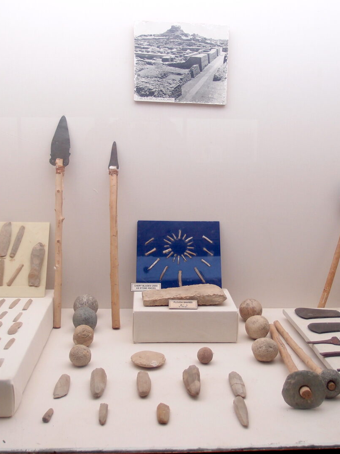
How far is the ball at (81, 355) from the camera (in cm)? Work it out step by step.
Edges: (80, 344), (80, 367)
Real size across the line of sight ≈ 6.0 cm
Size in pixels = 367 - 344 = 23 px
Focal length ≈ 490 px
Distance = focal length · real size / size in pixels = 490 · 6.0 / 23 = 127.8 cm
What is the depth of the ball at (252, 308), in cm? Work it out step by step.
Edges: (239, 313), (261, 304)
Real size across the line of sight ≈ 7.3 cm
Size in pixels = √((261 - 239)² + (313 - 304)²) = 24 px
Distance = focal length · real size / size in pixels = 490 · 7.3 / 24 = 149.0 cm
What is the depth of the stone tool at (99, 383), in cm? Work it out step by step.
Edges: (97, 367), (97, 398)
Real size across the line of sight ≈ 6.9 cm
Size in pixels = 398 - 367 = 31 px
Distance = focal length · real size / size in pixels = 490 · 6.9 / 31 = 109.1 cm
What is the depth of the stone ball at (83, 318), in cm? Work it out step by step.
Edges: (72, 318), (97, 318)
Real size across the line of sight ≈ 6.9 cm
Size in pixels = 97 - 72 = 25 px
Distance = focal length · real size / size in pixels = 490 · 6.9 / 25 = 135.2 cm
